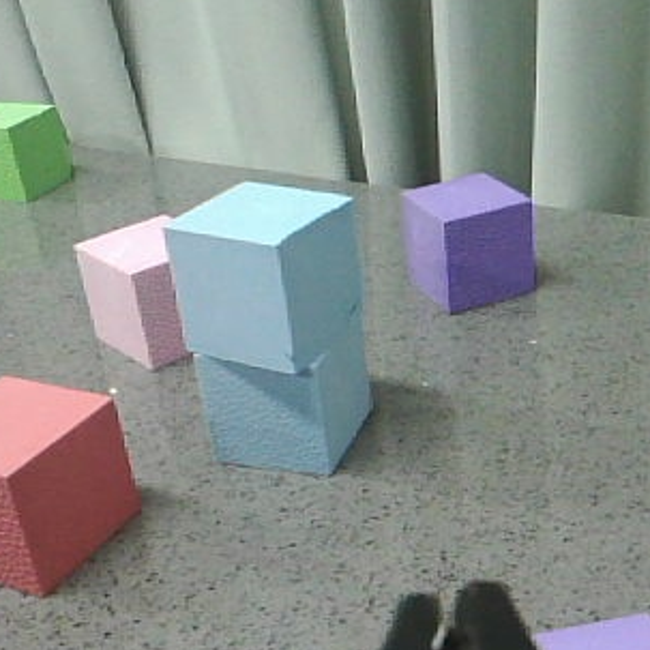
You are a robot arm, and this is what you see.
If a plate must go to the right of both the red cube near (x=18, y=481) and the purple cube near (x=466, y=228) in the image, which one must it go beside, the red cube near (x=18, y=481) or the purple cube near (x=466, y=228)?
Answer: The purple cube
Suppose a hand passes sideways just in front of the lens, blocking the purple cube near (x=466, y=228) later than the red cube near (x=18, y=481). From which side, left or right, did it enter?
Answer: Left
